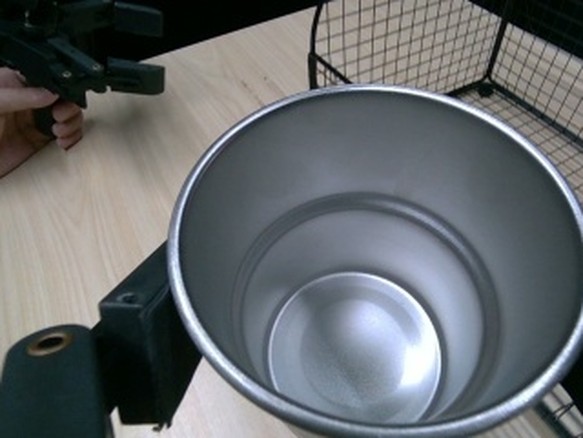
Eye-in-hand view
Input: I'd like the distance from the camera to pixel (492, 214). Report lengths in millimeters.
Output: 84mm from the camera.
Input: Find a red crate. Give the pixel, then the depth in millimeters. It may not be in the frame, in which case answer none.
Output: none
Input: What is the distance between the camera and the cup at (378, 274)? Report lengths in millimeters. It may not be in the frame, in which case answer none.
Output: Its depth is about 118mm.
